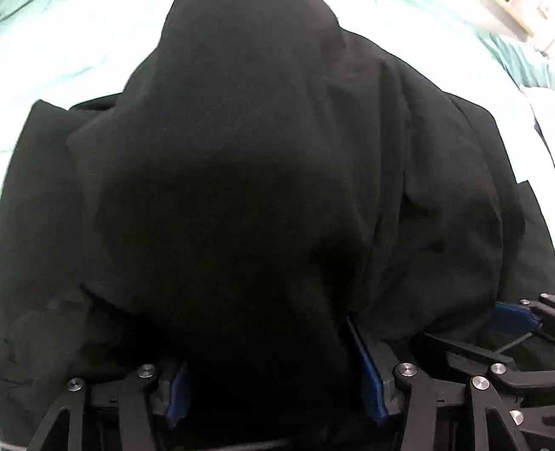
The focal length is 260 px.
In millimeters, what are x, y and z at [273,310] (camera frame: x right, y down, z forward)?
(-1, 24, 72)

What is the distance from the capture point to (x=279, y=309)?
7.2cm

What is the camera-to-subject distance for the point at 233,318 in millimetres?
73

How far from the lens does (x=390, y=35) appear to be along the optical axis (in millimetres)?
312

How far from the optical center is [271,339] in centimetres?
7.5

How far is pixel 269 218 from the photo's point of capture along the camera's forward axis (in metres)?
0.067

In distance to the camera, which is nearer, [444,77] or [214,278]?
[214,278]

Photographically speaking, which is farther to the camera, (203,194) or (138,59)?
(138,59)

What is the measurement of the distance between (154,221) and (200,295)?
2.5 cm

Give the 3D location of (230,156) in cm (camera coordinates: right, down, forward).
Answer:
(-1.2, -1.7, 6.3)

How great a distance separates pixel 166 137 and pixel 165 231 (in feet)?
0.086

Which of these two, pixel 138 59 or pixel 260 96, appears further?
pixel 138 59

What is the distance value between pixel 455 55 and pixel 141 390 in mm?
630

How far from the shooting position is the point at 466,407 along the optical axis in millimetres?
50

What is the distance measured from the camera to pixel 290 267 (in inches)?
2.75

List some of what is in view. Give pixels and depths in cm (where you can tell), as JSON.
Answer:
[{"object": "mint-green bed", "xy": [31, 66]}, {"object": "black jacket", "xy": [243, 172], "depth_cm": 6.5}]

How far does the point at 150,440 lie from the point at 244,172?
0.072 metres

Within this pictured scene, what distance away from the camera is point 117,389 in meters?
0.061
